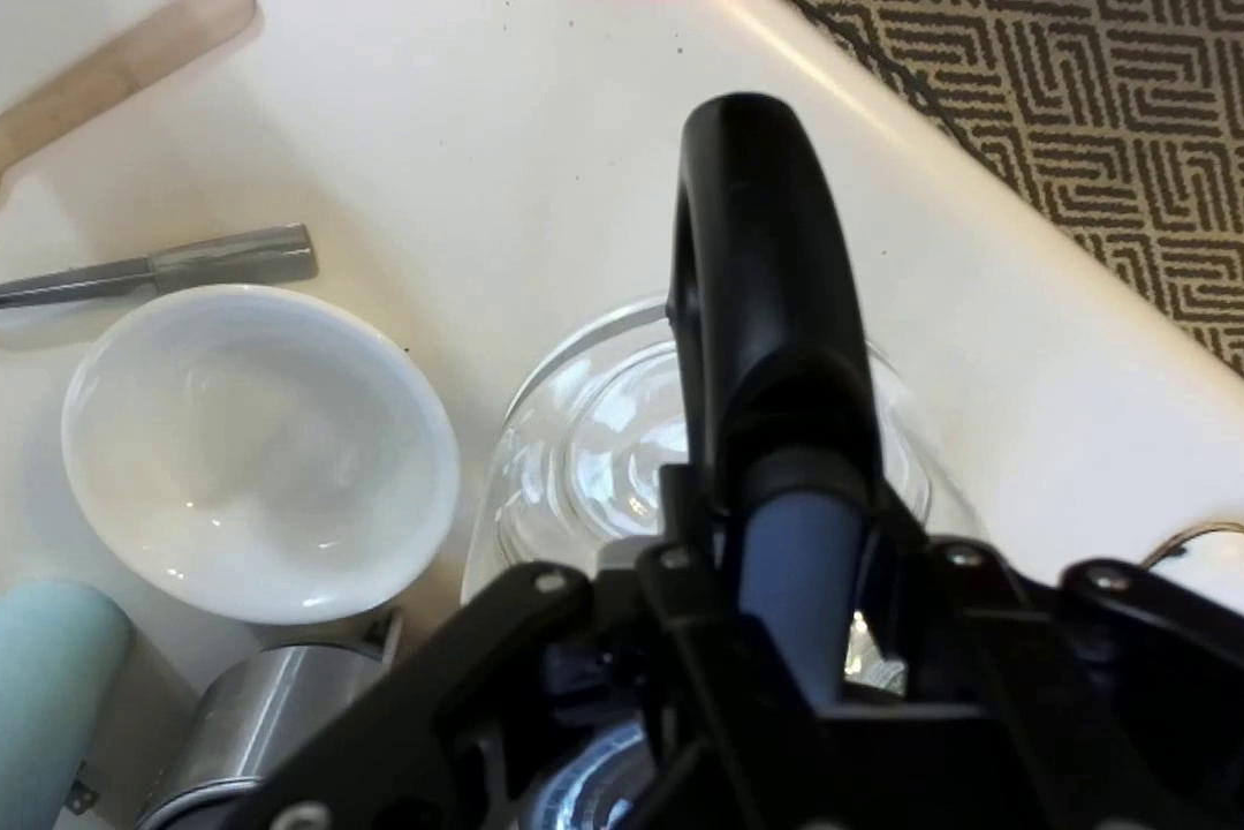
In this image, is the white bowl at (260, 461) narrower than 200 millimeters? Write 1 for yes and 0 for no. 1
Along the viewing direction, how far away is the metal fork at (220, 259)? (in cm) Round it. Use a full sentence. The distance between the lens and the metal fork at (220, 259) is 30 centimeters.
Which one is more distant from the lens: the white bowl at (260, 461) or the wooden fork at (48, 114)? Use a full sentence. Ranking the white bowl at (260, 461) and the wooden fork at (48, 114) by depth, the farther comes out as the white bowl.
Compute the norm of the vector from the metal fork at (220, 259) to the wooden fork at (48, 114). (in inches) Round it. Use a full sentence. The straight-line distance between the metal fork at (220, 259) and the wooden fork at (48, 114) is 3 inches.
